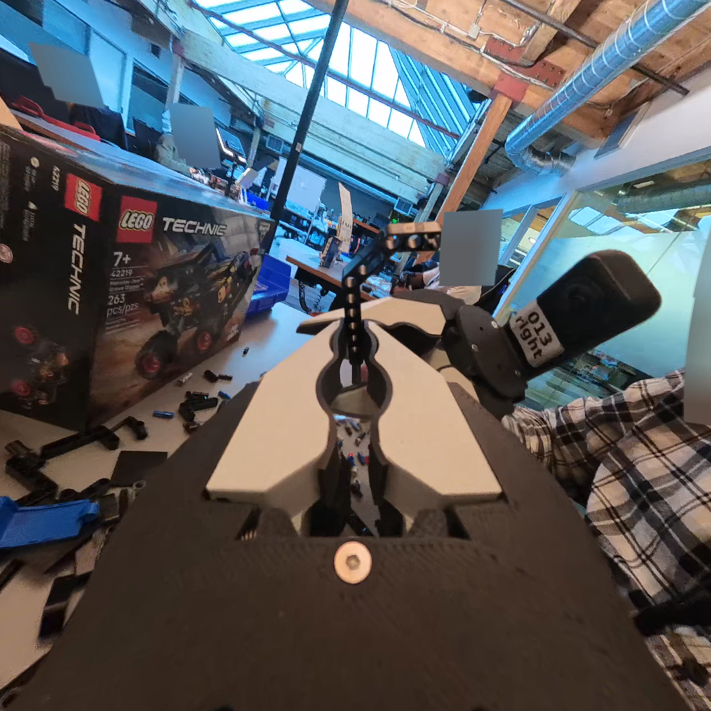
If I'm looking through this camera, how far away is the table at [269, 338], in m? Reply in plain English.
The camera is separated from the table at [269, 338] by 0.533 m.

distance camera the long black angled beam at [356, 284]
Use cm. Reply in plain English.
The camera is separated from the long black angled beam at [356, 284] by 12.2 cm.

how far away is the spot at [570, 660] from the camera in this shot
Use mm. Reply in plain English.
The spot at [570, 660] lies at roughly 40 mm from the camera.

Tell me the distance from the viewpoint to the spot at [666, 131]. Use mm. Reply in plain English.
The z-distance from the camera to the spot at [666, 131] is 2518 mm.

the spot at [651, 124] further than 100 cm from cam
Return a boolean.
true

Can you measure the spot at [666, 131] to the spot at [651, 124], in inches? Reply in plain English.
A straight line from the spot at [666, 131] to the spot at [651, 124] would be 12.4 in long.

